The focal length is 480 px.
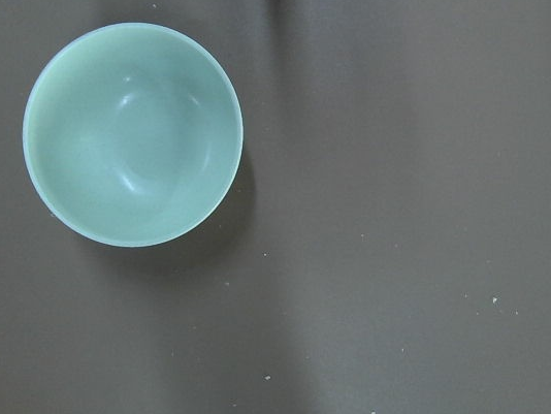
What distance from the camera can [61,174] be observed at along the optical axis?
0.311 meters

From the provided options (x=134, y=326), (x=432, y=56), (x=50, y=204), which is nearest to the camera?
(x=50, y=204)

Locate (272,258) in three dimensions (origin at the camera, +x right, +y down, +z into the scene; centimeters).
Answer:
(-0.2, 3.7, 34.0)

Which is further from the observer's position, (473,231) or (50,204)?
(473,231)

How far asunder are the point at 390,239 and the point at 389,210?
0.020 m

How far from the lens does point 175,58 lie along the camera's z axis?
0.994ft

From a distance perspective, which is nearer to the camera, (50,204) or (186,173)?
(50,204)

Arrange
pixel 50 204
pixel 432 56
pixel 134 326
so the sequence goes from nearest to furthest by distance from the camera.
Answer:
pixel 50 204 < pixel 432 56 < pixel 134 326

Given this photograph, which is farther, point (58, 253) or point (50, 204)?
point (58, 253)

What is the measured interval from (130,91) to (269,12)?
11.3 centimetres

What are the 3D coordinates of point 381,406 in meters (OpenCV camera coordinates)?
(0.074, 0.140, 0.338)

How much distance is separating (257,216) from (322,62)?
118 mm

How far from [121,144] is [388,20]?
0.680 feet

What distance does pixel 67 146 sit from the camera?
0.319 m

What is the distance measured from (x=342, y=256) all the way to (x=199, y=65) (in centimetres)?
16.0

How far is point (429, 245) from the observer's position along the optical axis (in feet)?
1.089

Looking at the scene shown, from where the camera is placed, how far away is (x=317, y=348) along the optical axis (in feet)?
1.114

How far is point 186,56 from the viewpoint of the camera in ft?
0.972

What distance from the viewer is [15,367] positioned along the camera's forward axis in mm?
354

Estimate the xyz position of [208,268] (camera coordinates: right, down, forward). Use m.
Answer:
(-0.047, 0.044, 0.343)

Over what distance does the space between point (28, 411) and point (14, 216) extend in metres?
0.142

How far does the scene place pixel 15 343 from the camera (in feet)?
1.160

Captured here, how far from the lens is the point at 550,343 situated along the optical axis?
32.8 cm
